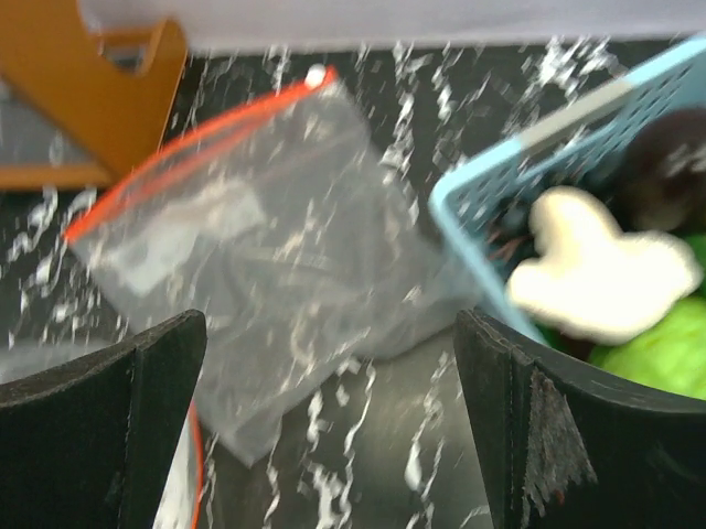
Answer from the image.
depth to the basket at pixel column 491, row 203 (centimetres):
28
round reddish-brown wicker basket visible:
No
